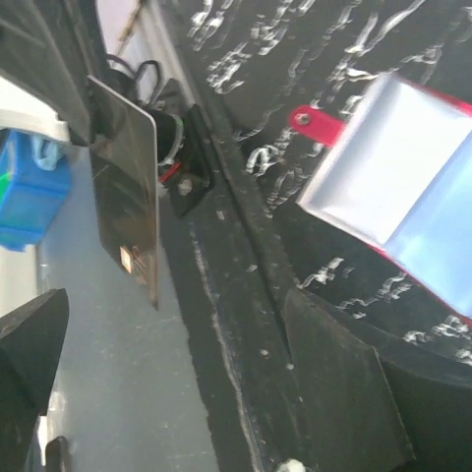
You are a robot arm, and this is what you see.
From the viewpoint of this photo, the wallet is 253 mm away.
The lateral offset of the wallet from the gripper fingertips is 165 mm right.
